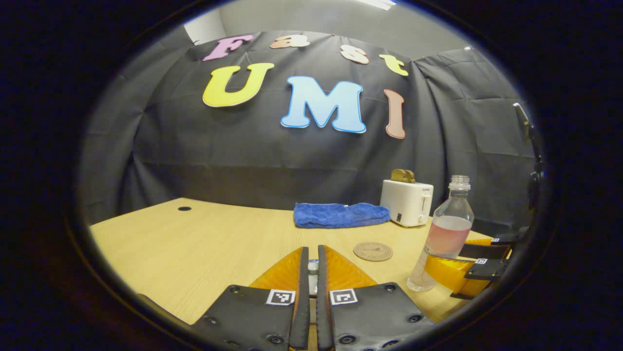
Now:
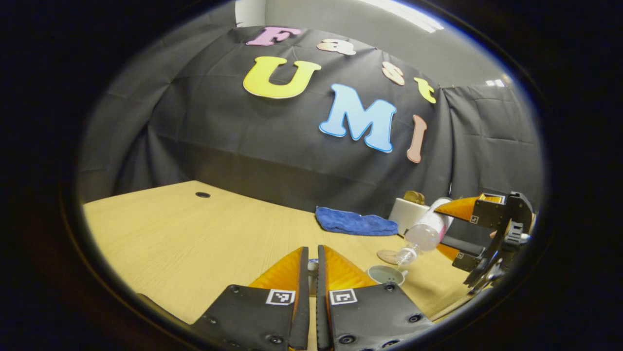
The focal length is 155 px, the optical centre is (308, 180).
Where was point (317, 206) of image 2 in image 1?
[296, 203]
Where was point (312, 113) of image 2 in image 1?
[272, 110]
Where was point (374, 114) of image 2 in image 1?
[338, 97]
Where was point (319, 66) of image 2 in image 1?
[272, 64]
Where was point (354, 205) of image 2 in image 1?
[336, 196]
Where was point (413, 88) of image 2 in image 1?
[380, 65]
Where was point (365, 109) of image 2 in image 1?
[327, 94]
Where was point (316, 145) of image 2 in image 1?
[281, 141]
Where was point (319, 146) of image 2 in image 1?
[285, 142]
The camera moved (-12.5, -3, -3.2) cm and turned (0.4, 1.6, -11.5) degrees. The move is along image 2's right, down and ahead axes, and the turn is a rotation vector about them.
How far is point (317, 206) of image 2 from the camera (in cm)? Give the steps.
Same point in image 1: (296, 203)
Lens distortion: small
Without the rotation = (296, 203) rotated by (-0.4, -1.6, 11.5) degrees = (287, 201)
Shift in x = 287 - 317 = -30 px
Pixels from centre = 287 - 308 = -21 px
Depth = (focal length · move right - pixels from centre · move ahead) / shift = (155 · (-12.5) - (-21) · (-3.2)) / (-30) = (-1937.5 - 67.2) / (-30) = -2004.7 / (-30) = 66.8 cm
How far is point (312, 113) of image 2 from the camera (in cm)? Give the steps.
Same point in image 1: (272, 110)
Lens distortion: too large to triangulate
Depth ≈ 64.7 cm
